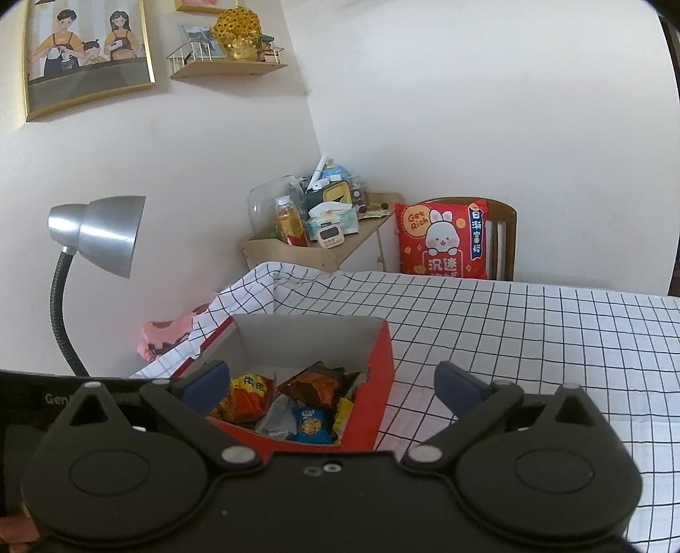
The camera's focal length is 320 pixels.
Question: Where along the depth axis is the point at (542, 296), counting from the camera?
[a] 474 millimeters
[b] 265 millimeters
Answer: a

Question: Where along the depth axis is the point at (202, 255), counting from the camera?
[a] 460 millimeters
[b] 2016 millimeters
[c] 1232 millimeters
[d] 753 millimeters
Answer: d

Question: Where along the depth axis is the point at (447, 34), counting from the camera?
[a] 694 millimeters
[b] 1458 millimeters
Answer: a

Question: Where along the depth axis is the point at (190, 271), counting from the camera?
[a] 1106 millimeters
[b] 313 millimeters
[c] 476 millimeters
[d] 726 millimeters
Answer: d

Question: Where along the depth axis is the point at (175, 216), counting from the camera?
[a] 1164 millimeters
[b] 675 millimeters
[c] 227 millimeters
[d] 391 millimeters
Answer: b

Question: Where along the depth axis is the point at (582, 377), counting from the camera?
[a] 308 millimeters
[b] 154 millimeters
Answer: a

